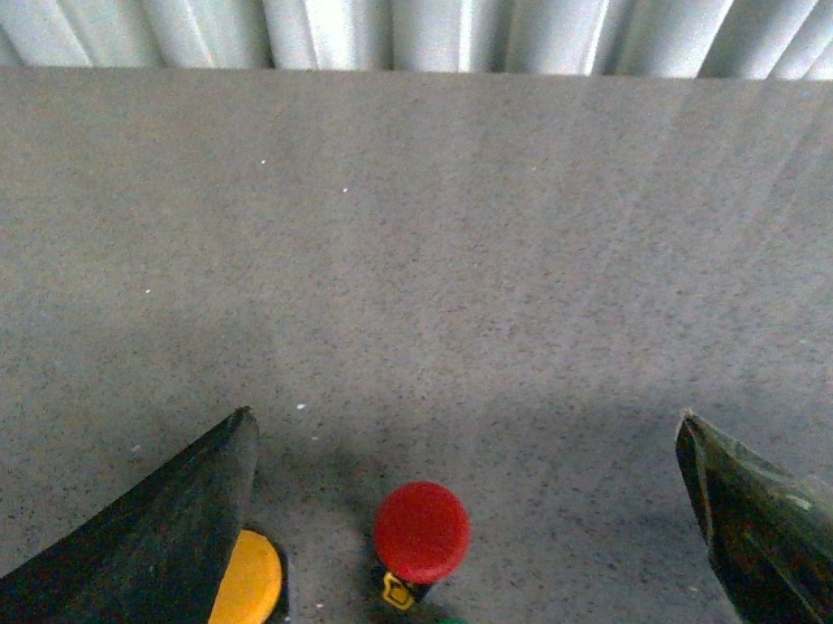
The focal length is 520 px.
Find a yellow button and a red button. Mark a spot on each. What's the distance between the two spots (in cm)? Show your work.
Yellow button: pixel (250, 579), depth ≈ 19.1 cm
Red button: pixel (422, 529), depth ≈ 19.8 cm
Difference across the image ≈ 6.6 cm
Depth difference = 19.8 - 19.1 = 0.7 cm
Straight-line distance = √(difference across the image² + depth difference²) = √(6.6² + 0.7²) = 6.6 cm
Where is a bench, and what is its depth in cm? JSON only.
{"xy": [495, 234], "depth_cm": 41.3}
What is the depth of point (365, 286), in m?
0.373
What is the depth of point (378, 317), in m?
0.356
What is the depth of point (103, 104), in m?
0.510
